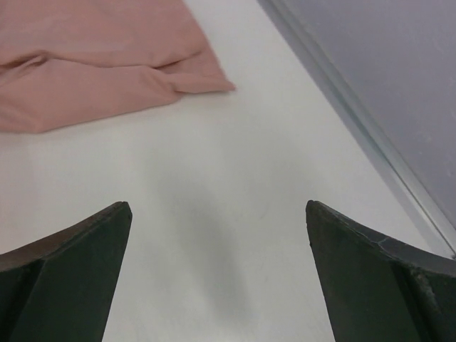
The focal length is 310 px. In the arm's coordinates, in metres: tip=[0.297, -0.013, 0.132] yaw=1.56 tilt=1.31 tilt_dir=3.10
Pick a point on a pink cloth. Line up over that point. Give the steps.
Pink cloth: at (37, 65)
Spot straight below the gripper: (198, 249)
Offset right in the picture ≈ -0.150 m
Offset up in the picture ≈ 0.149 m
Picture right, in the arm's axes = (cos(yaw), sin(yaw)) = (cos(1.56), sin(1.56)) = (0.011, 1.000)
Picture up, in the arm's axes = (-sin(yaw), cos(yaw)) = (-1.000, 0.011)
Move = offset right × picture right + offset up × picture up = -0.150 × (0.011, 1.000) + 0.149 × (-1.000, 0.011) = (-0.151, -0.148) m
Goal = tip + move = (0.297, -0.013) + (-0.151, -0.148) = (0.146, -0.161) m
Distance to move = √((-0.151)² + (-0.148)²) = 0.211 m
Lined up before moving (within 0.02 m)? 0.211 ≥ 0.02, so no
